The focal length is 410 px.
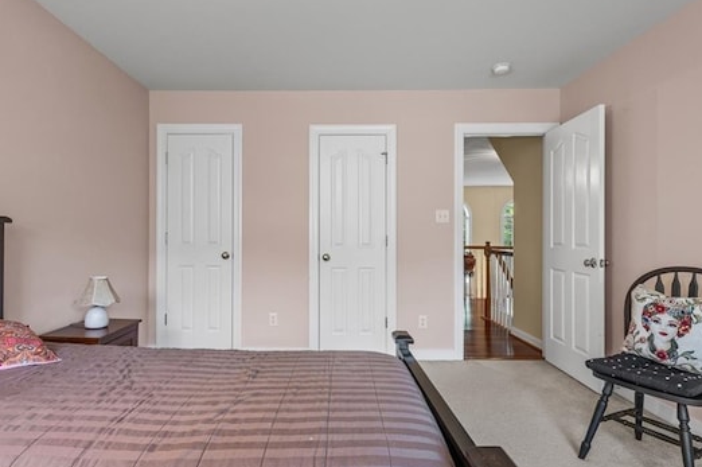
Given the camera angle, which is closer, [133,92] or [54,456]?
[54,456]

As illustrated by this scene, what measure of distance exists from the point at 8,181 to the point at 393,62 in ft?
8.24

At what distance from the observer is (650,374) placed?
76.2 inches

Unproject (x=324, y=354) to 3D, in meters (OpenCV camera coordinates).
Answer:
(-0.11, 0.49, 1.66)

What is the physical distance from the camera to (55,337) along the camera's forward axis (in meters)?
2.10

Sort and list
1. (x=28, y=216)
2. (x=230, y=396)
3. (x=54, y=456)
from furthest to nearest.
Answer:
(x=28, y=216) → (x=230, y=396) → (x=54, y=456)

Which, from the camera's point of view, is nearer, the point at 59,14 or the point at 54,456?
the point at 54,456

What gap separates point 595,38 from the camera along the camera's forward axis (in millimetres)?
2740

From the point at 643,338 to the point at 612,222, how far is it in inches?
42.5

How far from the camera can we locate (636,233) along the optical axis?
2.74 m

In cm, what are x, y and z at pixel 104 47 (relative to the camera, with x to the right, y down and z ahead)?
(-171, -128, 265)

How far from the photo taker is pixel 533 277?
14.3 feet

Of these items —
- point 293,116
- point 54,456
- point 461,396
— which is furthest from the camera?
point 293,116

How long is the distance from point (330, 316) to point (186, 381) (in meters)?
2.37

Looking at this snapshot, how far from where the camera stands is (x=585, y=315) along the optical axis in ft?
9.91

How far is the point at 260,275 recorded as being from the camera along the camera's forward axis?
11.7 feet

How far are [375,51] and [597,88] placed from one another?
170 centimetres

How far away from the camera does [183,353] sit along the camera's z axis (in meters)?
1.65

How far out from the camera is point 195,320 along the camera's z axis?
3.58 m

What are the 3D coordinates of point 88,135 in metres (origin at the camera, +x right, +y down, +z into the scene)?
(-1.79, -0.67, 2.61)

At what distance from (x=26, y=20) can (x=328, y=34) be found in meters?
1.68

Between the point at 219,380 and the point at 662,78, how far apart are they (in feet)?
9.70
